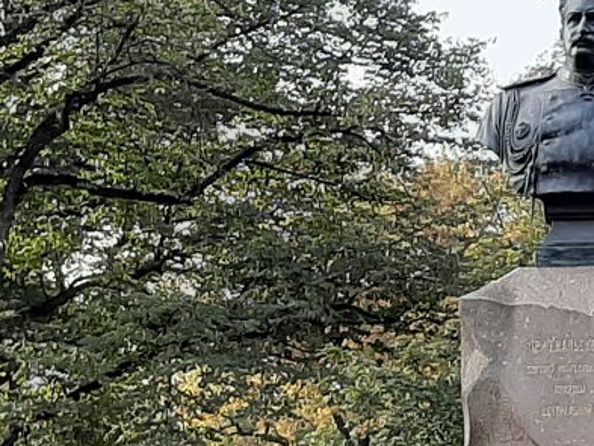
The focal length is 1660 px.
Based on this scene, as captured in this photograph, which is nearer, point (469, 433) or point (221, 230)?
point (469, 433)

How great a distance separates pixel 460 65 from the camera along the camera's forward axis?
2329 centimetres

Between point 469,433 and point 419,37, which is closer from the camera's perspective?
point 469,433

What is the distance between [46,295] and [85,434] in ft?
9.74

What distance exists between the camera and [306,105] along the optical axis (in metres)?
23.3

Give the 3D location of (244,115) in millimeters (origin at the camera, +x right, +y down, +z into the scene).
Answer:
(-719, -1472, 23100)

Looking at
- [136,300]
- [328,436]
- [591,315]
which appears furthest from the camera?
[328,436]

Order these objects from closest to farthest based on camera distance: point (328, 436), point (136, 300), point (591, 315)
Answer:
point (591, 315) < point (136, 300) < point (328, 436)

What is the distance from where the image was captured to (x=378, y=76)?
23204mm

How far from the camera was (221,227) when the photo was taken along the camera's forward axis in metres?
23.4

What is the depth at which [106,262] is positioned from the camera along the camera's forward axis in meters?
25.4

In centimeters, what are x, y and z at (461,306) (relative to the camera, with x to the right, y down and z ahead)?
(104, 52, 1045)

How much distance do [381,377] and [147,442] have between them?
11.1ft

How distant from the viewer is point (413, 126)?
23238 millimetres

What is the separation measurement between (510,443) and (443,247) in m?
14.2

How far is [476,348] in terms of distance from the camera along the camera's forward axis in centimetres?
1028

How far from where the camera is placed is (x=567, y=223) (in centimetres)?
1081

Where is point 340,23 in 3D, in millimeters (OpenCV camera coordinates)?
(611, -2733, 23002)

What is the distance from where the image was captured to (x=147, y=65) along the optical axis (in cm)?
2143

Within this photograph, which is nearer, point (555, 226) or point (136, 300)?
point (555, 226)

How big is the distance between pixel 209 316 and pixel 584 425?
12702mm

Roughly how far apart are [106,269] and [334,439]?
18939 millimetres

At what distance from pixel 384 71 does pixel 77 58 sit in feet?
14.1
